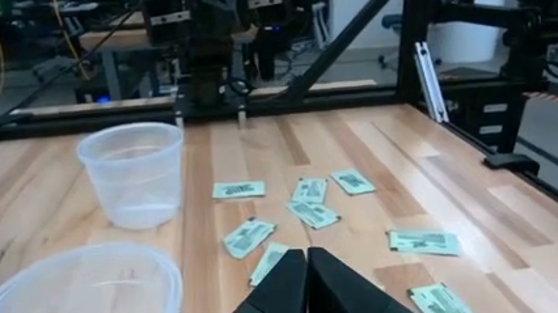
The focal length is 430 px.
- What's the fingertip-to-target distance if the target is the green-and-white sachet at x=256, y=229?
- 32.6 cm
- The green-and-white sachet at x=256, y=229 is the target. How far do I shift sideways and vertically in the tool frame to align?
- left 2.7 cm / down 12.7 cm
